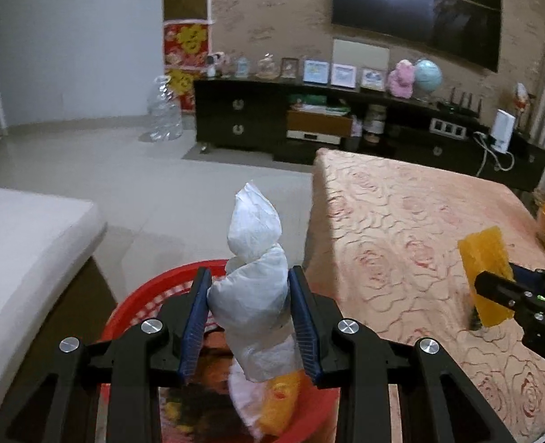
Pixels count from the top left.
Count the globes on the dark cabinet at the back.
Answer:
There is one globe on the cabinet.
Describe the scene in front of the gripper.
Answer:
A black gripper holds a crumpled white wad above a red container with assorted items inside. To the right is a table with a patterned beige cloth, where another black gripper holds something yellow. Behind them, a dark cabinet against the wall carries frames, a globe and other small items.
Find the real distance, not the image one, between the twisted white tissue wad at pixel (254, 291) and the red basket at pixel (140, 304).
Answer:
19.8 cm
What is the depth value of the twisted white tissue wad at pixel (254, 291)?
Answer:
10.4 cm
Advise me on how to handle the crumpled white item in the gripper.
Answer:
Hold it with a light, steady grip, since it looks soft and thin and could tear or slip if squeezed or pulled hard.
